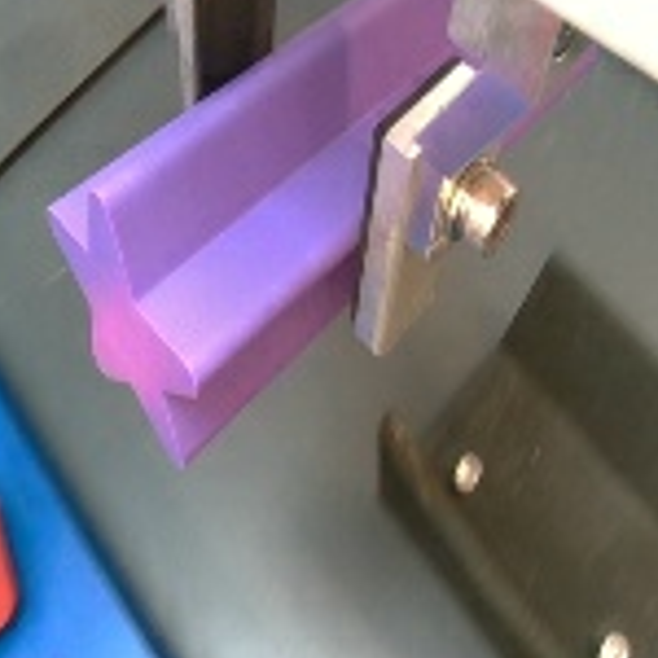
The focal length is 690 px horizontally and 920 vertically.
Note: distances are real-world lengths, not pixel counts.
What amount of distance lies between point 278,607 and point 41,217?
21.1 cm

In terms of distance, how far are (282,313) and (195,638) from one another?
20.9cm

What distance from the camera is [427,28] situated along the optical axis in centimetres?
15.6

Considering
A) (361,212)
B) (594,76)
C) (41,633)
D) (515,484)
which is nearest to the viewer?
(361,212)

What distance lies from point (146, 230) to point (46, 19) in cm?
31.9

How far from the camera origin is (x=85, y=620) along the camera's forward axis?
0.251 metres

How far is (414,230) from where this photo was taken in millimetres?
116

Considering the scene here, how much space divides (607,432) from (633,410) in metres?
0.013

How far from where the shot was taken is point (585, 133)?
1.204 feet

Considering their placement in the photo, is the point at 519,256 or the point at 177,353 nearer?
the point at 177,353

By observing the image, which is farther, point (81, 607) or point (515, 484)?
point (515, 484)

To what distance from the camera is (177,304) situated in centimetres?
11.5

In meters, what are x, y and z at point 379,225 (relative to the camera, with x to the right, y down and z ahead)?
(0.008, -0.013, 0.118)

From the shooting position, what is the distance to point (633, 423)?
294mm

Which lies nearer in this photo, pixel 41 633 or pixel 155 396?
pixel 155 396

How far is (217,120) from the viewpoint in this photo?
4.68 inches

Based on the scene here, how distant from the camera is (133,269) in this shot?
11.2 cm

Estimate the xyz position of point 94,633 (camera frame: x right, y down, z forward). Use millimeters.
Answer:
(-89, 87, 250)

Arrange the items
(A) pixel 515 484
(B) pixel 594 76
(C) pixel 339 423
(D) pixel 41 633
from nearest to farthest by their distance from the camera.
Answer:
(D) pixel 41 633, (A) pixel 515 484, (C) pixel 339 423, (B) pixel 594 76

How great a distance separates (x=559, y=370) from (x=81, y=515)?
216mm

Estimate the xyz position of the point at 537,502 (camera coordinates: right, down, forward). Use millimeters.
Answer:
(88, 55, 300)

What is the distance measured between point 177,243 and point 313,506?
20.8 cm

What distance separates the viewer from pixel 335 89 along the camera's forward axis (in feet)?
0.450
